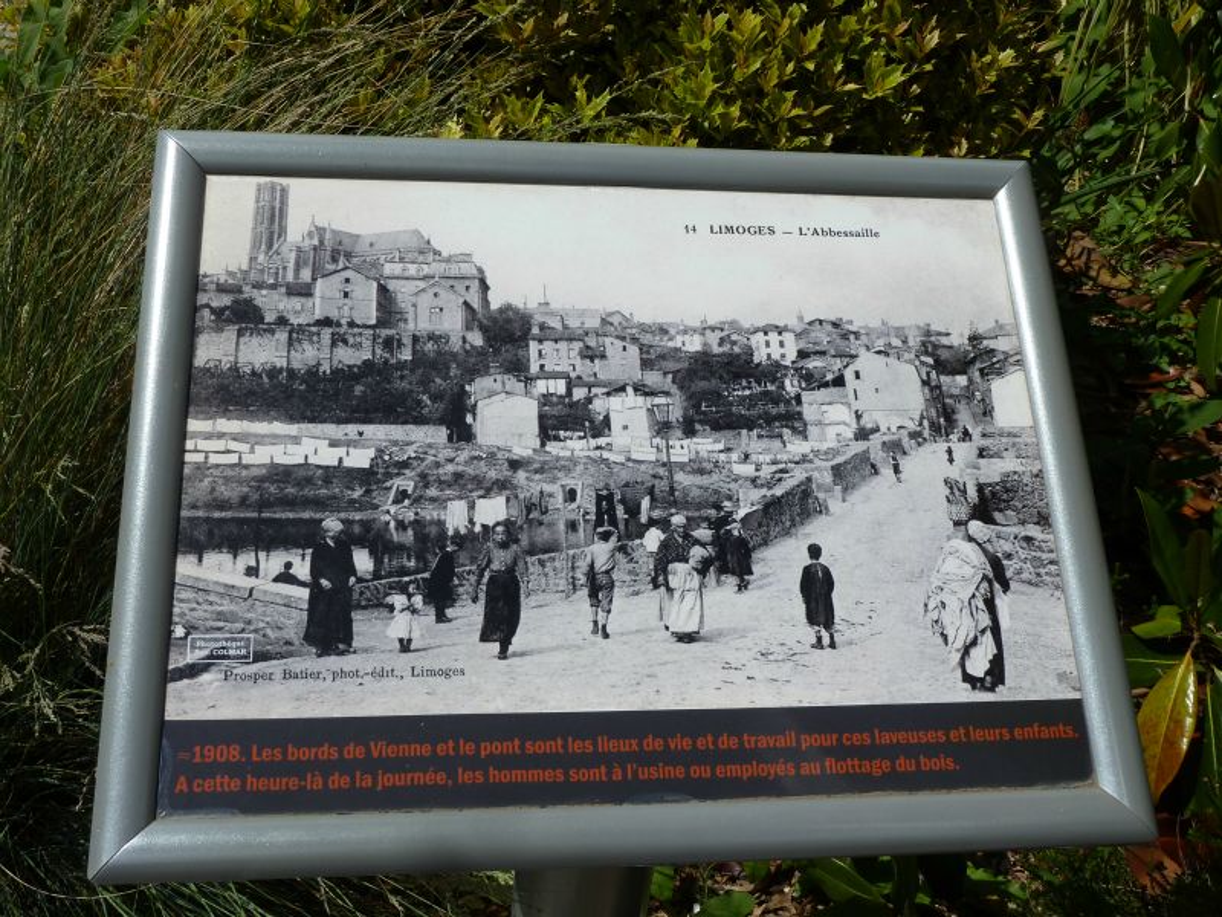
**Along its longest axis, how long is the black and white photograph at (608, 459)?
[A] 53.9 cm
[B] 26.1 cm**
A

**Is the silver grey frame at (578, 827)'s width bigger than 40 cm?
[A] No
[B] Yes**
B

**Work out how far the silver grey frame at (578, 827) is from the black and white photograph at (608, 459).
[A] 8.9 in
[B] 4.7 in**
A

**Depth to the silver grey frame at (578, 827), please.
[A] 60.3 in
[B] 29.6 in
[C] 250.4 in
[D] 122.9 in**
B

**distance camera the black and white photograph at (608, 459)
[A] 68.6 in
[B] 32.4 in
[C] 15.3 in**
B

